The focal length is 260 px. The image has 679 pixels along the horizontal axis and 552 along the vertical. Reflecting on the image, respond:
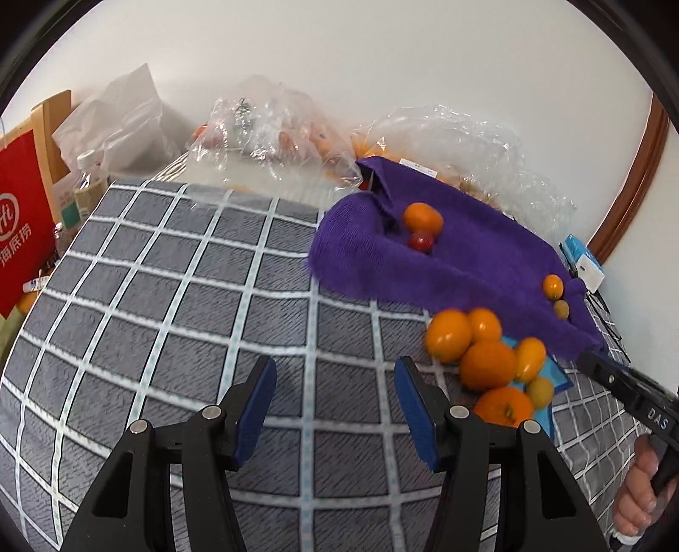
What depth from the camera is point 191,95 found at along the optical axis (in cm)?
32.3

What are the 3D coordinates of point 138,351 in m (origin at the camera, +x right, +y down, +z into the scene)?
(-0.105, 0.030, 0.108)

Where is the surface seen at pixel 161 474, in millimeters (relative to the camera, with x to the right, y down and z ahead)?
(-51, 53, 50)

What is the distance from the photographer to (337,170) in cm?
23.8

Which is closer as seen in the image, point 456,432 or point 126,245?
point 456,432

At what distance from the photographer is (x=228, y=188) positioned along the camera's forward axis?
8.15 inches

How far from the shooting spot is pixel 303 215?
0.707ft

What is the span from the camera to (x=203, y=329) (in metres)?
0.13

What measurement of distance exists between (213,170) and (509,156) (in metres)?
0.48

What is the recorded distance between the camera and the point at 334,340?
0.15m

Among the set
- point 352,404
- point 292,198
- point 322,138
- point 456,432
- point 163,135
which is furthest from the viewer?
point 163,135

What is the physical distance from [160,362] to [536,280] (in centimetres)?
40.0

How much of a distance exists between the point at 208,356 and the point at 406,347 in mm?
118

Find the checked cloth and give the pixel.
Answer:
(170, 297)

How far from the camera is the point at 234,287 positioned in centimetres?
15.5

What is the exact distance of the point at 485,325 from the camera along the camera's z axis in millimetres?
158

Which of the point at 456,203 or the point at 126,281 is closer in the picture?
the point at 126,281

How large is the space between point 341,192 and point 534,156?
1.524 feet
